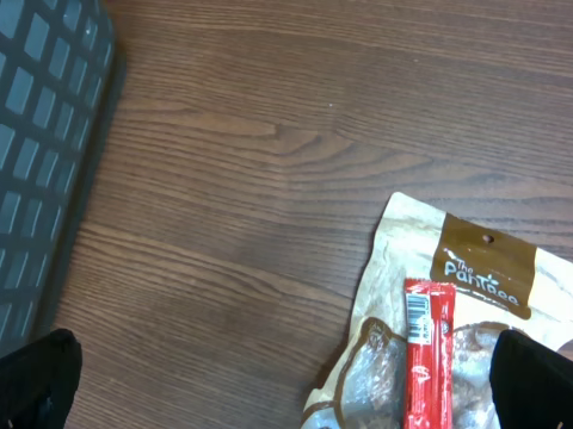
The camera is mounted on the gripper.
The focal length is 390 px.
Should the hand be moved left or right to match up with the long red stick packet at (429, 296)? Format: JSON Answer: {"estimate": "right"}
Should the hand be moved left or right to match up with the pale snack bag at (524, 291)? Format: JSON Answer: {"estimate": "right"}
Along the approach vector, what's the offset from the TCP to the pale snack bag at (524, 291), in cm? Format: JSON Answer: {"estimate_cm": 14.7}
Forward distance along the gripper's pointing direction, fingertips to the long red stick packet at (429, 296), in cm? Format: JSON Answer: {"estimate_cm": 14.2}
